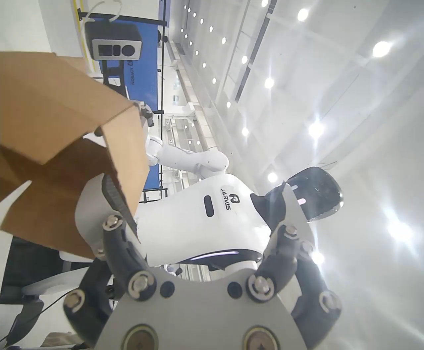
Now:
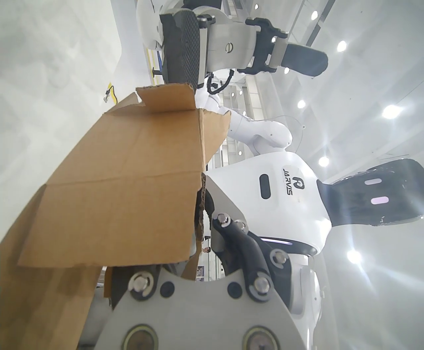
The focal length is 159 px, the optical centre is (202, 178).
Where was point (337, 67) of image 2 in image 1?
[268, 99]
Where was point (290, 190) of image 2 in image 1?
[228, 205]
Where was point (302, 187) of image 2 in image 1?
[237, 201]
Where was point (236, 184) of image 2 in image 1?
[184, 208]
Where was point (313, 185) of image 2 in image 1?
[248, 198]
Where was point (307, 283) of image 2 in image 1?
hidden
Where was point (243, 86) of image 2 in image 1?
[194, 119]
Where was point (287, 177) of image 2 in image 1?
[224, 195]
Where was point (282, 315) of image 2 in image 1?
on the gripper
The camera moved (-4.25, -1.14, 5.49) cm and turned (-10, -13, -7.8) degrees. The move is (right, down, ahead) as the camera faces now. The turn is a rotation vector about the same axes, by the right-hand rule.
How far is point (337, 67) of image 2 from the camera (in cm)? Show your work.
In image 1: (268, 99)
Lens distortion: too large to triangulate
Depth by eye ≈ 367.7 cm
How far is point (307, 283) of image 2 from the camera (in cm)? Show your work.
In image 1: hidden, so can't triangulate
Depth by eye ≈ 34.5 cm
